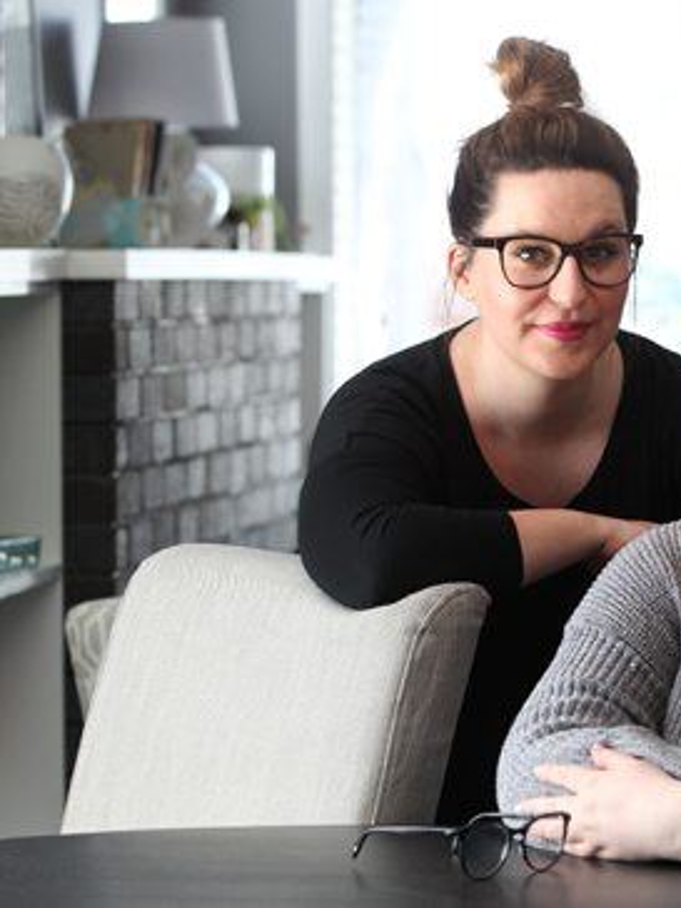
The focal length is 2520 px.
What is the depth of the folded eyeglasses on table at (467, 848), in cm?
186.8
